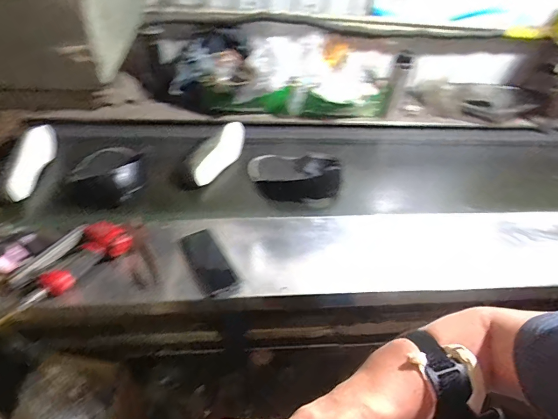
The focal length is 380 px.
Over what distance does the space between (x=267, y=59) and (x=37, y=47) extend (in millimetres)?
689

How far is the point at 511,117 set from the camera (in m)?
1.308

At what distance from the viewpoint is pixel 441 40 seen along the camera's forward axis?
1237 millimetres

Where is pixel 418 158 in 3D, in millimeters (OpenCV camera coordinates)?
(502, -185, 1367)

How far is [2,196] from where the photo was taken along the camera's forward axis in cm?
92.7

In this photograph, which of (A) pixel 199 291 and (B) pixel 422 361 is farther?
(A) pixel 199 291

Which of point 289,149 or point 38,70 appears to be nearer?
point 38,70

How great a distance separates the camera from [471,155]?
4.385 feet

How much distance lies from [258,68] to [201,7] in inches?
10.36

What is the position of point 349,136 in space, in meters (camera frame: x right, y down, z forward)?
(0.244, -0.251, 1.302)

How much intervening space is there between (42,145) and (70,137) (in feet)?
0.259

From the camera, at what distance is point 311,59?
124.0 cm

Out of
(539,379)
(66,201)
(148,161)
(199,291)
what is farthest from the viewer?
(148,161)

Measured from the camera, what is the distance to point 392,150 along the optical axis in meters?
1.340

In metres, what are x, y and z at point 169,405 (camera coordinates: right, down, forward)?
(-0.403, 0.716, 1.368)

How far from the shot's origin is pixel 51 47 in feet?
2.011

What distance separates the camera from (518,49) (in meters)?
1.275

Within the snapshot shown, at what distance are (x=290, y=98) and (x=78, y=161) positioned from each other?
0.677 metres

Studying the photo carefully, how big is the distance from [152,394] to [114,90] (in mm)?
1078

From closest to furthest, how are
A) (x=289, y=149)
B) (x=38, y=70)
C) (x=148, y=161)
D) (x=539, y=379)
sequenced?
(x=539, y=379)
(x=38, y=70)
(x=148, y=161)
(x=289, y=149)

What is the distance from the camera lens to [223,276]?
819 millimetres

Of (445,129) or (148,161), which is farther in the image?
(445,129)

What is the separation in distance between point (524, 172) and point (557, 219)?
335 millimetres
